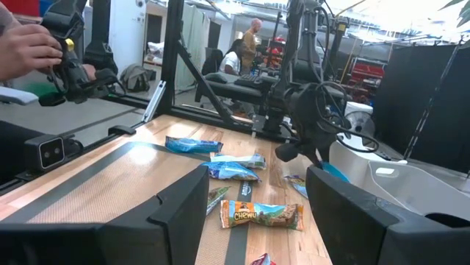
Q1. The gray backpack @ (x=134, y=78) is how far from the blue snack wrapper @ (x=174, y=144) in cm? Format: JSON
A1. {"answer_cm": 441.3}

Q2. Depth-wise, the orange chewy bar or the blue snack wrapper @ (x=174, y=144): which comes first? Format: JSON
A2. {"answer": "orange chewy bar"}

